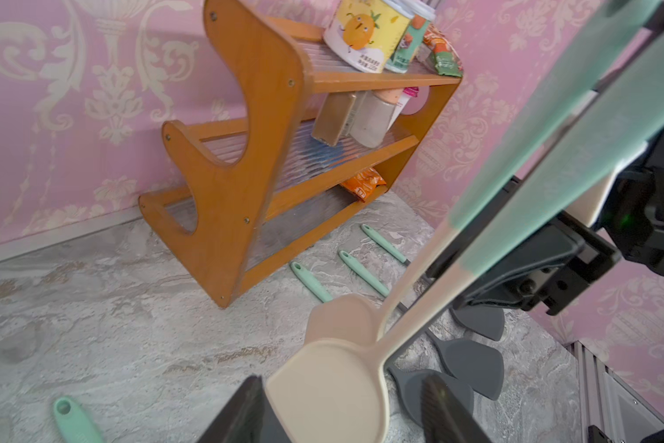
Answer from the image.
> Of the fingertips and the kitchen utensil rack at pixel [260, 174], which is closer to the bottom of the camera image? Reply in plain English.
The fingertips are nearer the bottom of the camera image than the kitchen utensil rack at pixel [260, 174].
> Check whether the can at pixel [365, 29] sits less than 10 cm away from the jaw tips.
No
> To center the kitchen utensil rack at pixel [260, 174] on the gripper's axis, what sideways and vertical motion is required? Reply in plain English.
Just 7.2 cm to the left and 0.6 cm up.
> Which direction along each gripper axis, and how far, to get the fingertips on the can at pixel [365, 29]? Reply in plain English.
Measured from the fingertips in the tool frame, the can at pixel [365, 29] lies 2.2 cm to the right, 11.3 cm up and 27.3 cm forward.
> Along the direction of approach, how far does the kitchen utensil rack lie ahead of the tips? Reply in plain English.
Around 18.3 cm to go.
